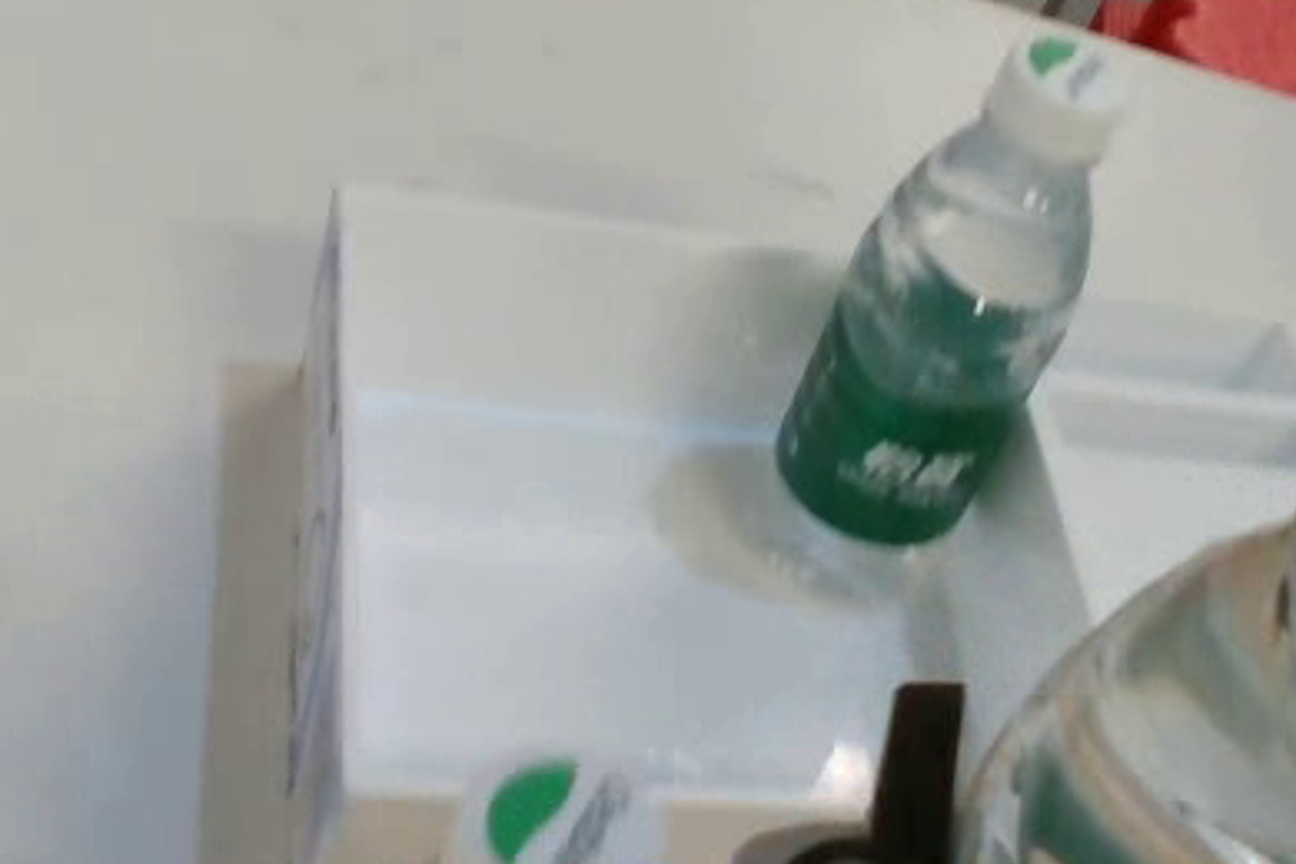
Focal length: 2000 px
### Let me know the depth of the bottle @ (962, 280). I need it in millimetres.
It's roughly 509 mm from the lens.

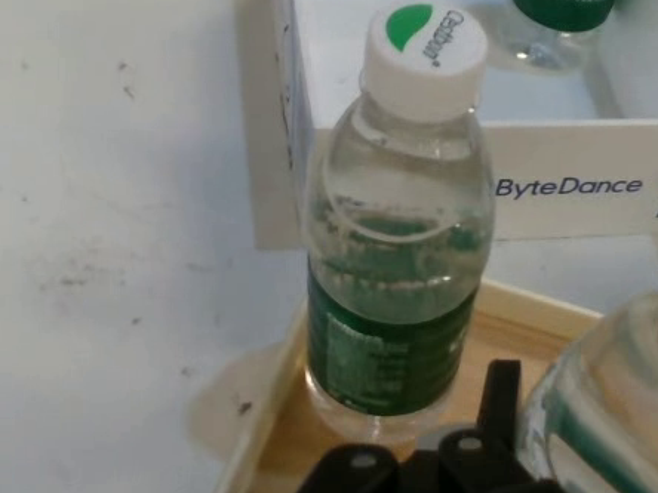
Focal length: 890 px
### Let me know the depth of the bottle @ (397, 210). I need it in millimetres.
It's roughly 255 mm from the lens.

